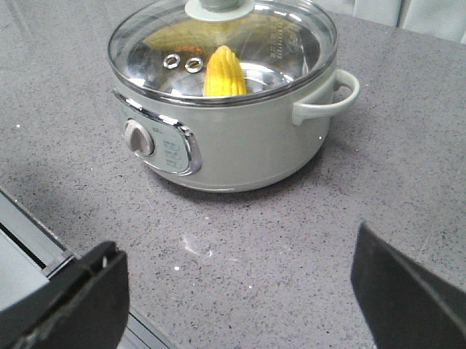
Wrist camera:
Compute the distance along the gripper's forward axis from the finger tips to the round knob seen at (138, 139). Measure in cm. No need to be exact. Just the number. 24
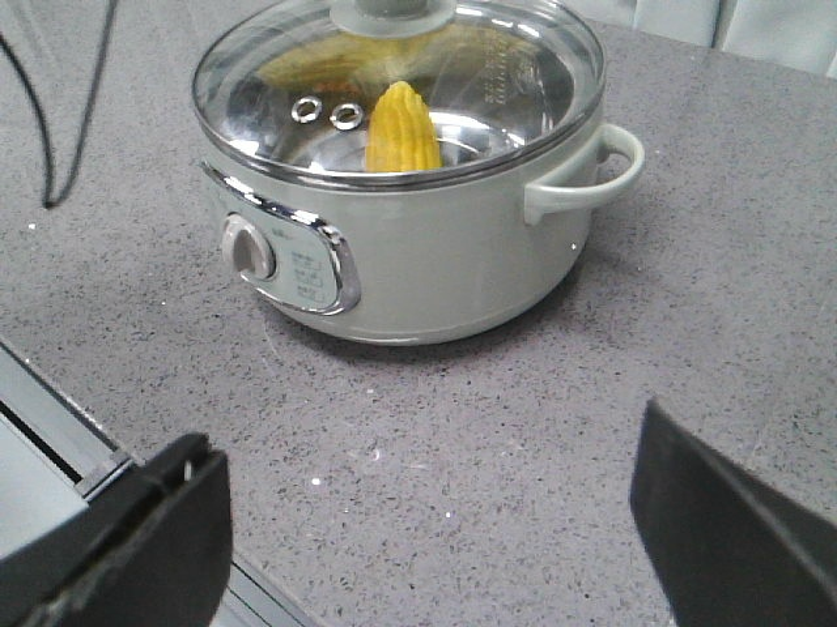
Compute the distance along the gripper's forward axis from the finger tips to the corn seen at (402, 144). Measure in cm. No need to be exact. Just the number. 31
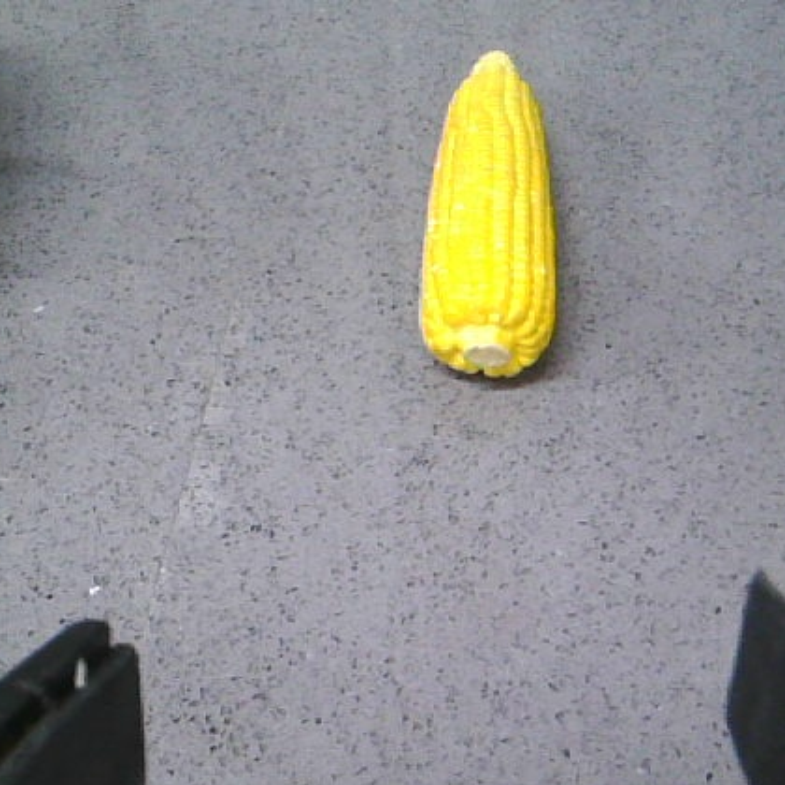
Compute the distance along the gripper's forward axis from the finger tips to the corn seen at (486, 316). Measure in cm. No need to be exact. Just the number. 22
